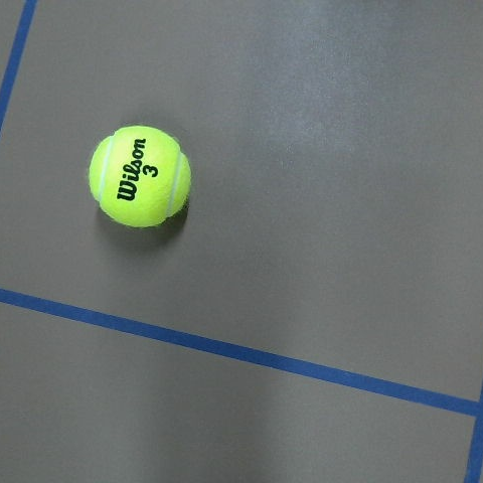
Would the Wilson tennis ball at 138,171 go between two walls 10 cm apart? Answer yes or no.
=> yes
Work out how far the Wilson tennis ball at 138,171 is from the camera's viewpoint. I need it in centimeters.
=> 29.3 cm
